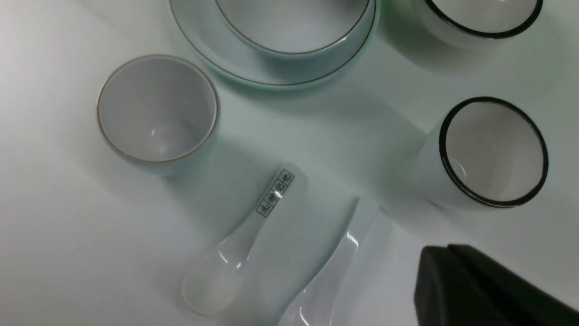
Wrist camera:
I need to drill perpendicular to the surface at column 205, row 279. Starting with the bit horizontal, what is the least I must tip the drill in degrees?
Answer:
85°.
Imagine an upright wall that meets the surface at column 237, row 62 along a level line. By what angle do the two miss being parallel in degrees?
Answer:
82°.
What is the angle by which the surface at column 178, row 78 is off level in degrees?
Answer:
85°.
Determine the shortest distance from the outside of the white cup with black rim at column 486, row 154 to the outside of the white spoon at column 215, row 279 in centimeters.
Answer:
8.4 centimeters.
